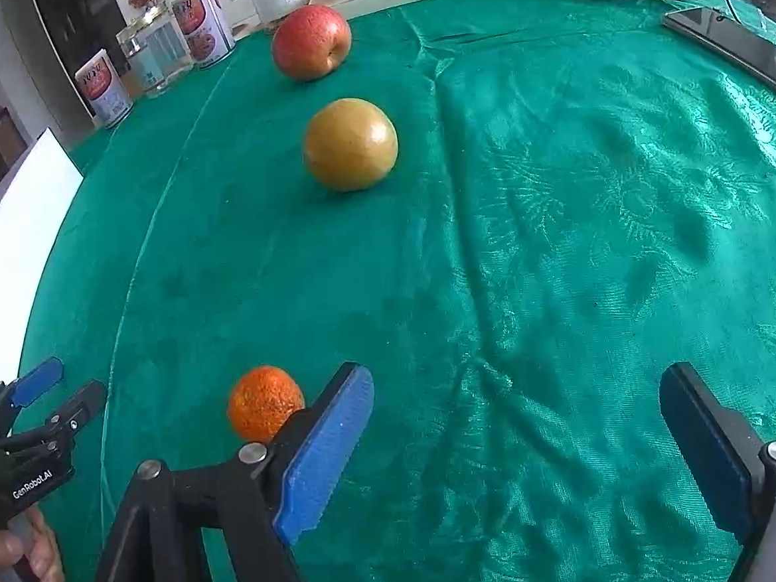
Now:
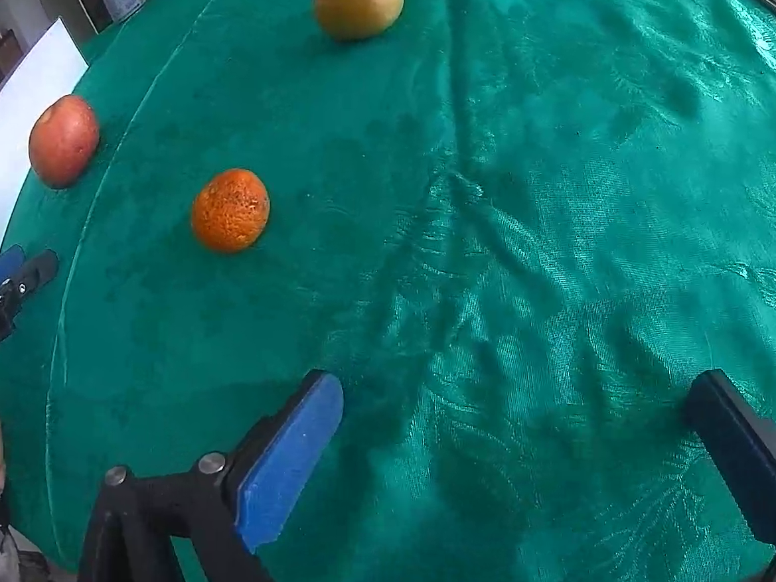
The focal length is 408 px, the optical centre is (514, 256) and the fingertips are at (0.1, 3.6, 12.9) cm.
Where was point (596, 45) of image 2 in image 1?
[600, 179]
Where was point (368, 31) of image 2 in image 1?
[364, 182]
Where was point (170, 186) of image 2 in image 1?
[189, 353]
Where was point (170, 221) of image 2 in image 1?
[198, 394]
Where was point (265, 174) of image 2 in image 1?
[289, 358]
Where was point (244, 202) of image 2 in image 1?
[281, 409]
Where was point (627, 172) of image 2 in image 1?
[647, 342]
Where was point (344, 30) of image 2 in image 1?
[339, 183]
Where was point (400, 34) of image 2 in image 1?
[398, 184]
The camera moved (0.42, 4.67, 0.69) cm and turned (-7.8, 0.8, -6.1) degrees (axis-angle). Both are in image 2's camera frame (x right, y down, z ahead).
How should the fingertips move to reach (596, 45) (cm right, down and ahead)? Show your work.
In image 1: (600, 179)
Lens distortion: too large to triangulate
Estimated depth ≈ 18.3 cm
Right of the camera ≈ 4.1 cm
Down from the camera ≈ -10.6 cm
Offset = (right, down, depth) - fingertips = (4.1, -10.6, 18.3) - (0.1, 3.6, 12.9) = (4.0, -14.2, 5.4) cm
If I closed now, would that point be between the fingertips? no
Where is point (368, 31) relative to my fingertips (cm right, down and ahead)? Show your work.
In image 1: (364, 182)
Lens distortion: too large to triangulate
Estimated depth ≈ 18.0 cm
Right of the camera ≈ -7.6 cm
Down from the camera ≈ -11.7 cm
Offset = (right, down, depth) - fingertips = (-7.6, -11.7, 18.0) - (0.1, 3.6, 12.9) = (-7.7, -15.3, 5.1) cm
If I closed now, would that point be between the fingertips? no
